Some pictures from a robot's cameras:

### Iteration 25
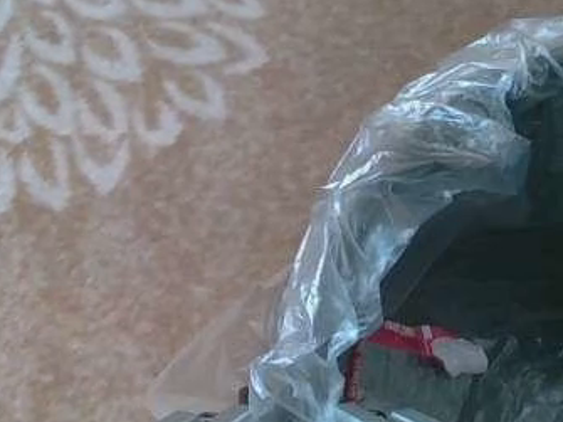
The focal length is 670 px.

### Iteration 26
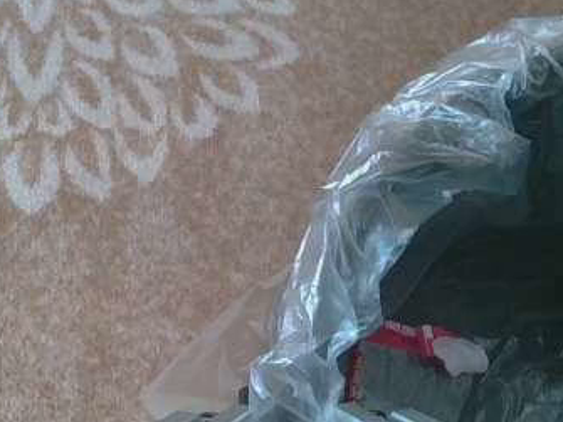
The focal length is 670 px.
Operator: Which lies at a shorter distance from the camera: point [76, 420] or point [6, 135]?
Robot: point [76, 420]
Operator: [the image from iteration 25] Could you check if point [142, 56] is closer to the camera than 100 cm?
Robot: yes
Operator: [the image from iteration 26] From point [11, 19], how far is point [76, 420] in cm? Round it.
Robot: 32
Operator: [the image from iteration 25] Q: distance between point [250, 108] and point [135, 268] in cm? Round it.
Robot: 15
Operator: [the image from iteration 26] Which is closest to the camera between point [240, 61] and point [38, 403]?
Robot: point [38, 403]
